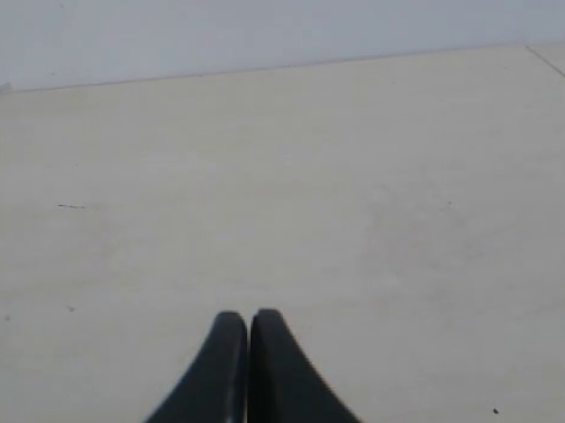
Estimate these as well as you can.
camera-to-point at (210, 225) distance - 43 centimeters
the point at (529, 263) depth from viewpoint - 39 centimeters
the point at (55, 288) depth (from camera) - 39 centimeters
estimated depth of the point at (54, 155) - 53 centimeters
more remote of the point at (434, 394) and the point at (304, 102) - the point at (304, 102)
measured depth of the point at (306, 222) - 43 centimeters
